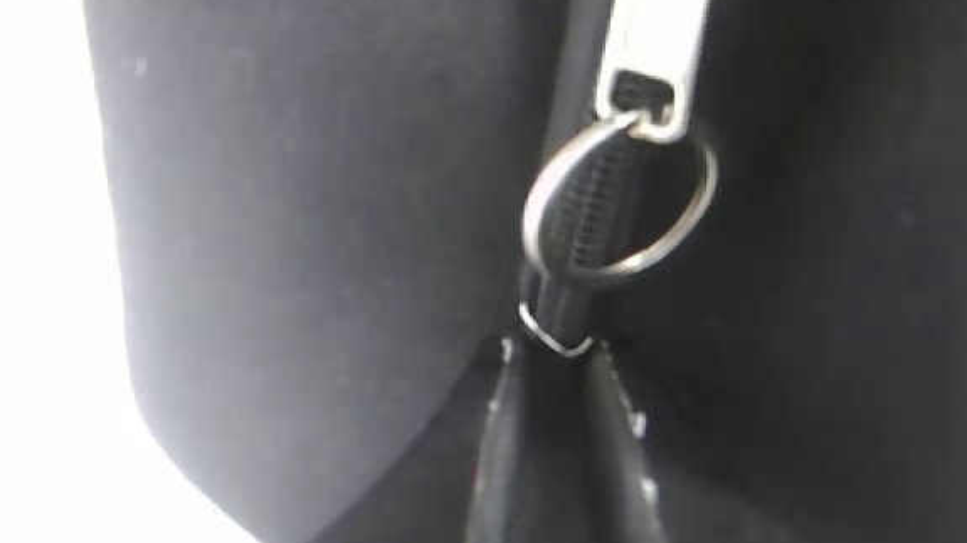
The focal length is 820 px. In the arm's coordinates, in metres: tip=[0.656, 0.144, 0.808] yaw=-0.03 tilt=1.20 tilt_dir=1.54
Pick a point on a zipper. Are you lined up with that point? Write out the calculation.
Zipper: pixel (579, 256)
Where the gripper would land, going straight down: (557, 421)
Gap right in the image ≈ 0.002 m
Gap up in the image ≈ 0.008 m
Image right, in the arm's axes = (cos(yaw), sin(yaw)) = (cos(-0.03), sin(-0.03)) = (1.000, -0.030)
Image up, in the arm's axes = (-sin(yaw), cos(yaw)) = (0.030, 1.000)
Move = gap right · image right + gap up · image up = 0.002 · (1.000, -0.030) + 0.008 · (0.030, 1.000) = (0.002, 0.008) m
Target = tip + move = (0.656, 0.144) + (0.002, 0.008) = (0.658, 0.152) m
Length of the move = √(0.002² + 0.008²) = 0.008 m
Lined up (within 0.02 m)? 0.008 < 0.02, so yes
